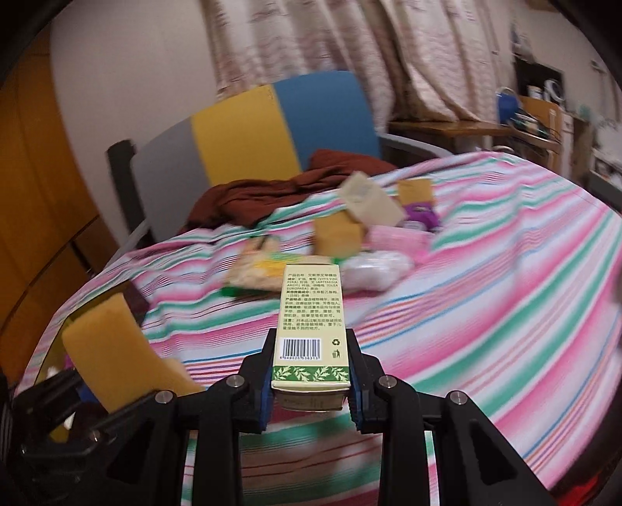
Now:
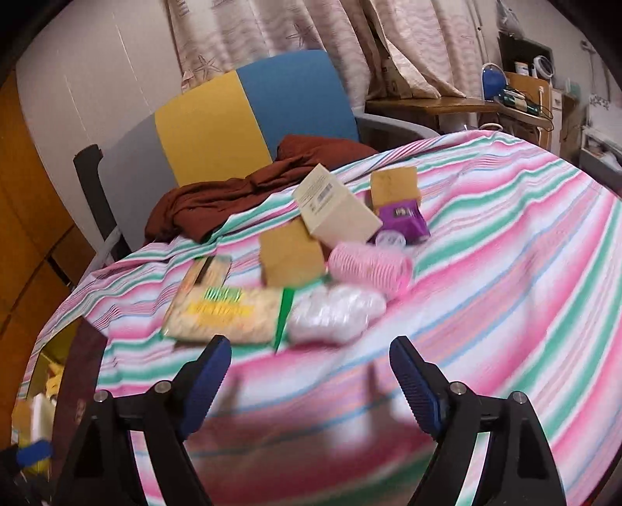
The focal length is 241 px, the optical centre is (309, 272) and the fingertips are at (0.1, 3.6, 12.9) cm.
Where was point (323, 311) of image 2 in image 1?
[369, 261]
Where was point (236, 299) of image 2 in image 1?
[297, 259]
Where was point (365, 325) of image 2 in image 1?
[397, 278]
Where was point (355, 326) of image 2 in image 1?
[391, 275]
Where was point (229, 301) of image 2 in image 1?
[292, 260]
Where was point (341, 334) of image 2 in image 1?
[380, 280]
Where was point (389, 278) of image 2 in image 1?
[414, 248]
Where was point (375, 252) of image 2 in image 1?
[404, 231]
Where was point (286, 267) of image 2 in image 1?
[334, 241]
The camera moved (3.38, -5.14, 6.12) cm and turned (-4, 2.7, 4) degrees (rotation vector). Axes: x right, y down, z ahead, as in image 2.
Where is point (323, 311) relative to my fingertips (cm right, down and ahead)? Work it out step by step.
Match in image 1: (369, 261)
Lens distortion: small
Corrected for the turn = (369, 261) rotated by (4, -2.7, -4) degrees = (356, 241)
Shift in y = 241 - 311 = -70 px
Pixels from centre = 241 - 272 = -31 px
Depth = (focal length * move down - pixels from centre * move ahead) / shift = (241 * (-5.14) - (-31) * 6.12) / (-70) = (-1238.74 - (-189.72)) / (-70) = -1049.02 / (-70) = 15.0 cm
Right of the camera = (x - centre x) * depth / focal length = (323 - 309) * 15.0 / 241 = 0.9 cm
Down from the camera = (y - centre y) * depth / focal length = (311 - 272) * 15.0 / 241 = 2.4 cm
Offset = (right, down, depth) - fingertips = (0.9, 2.4, 15.0) - (0.1, 3.6, 12.9) = (0.8, -1.2, 2.1) cm
Between the fingers? no
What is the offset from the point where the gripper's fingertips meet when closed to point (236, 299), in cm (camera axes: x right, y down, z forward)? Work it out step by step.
Match in image 1: (297, 259)
Lens distortion: small
Corrected for the turn = (297, 259) rotated by (4, -2.7, -4) degrees = (284, 243)
Shift in y = 243 - 299 = -56 px
Pixels from centre = 243 - 272 = -29 px
Depth = (focal length * move down - pixels from centre * move ahead) / shift = (241 * (-5.14) - (-29) * 6.12) / (-56) = (-1238.74 - (-177.48)) / (-56) = -1061.26 / (-56) = 19.0 cm
Right of the camera ~ -6.0 cm
Down from the camera ~ 2.2 cm
Offset = (right, down, depth) - fingertips = (-6.0, 2.2, 19.0) - (0.1, 3.6, 12.9) = (-6.1, -1.4, 6.1) cm
Between the fingers? no
